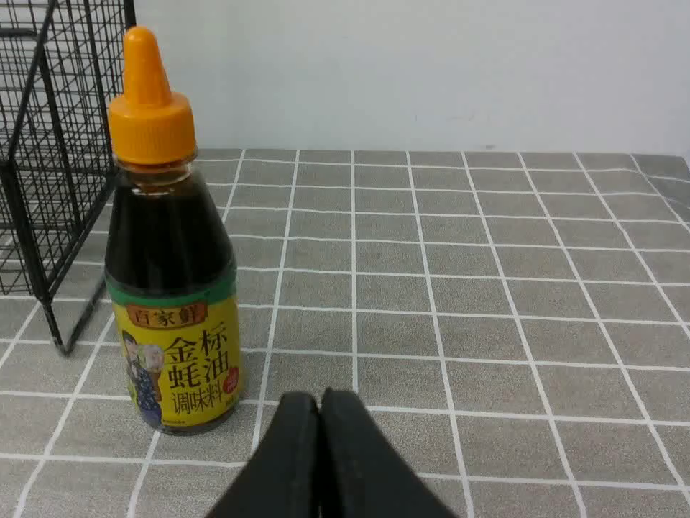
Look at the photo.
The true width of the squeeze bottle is 4.7 cm.
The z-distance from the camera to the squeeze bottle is 26.3 cm.
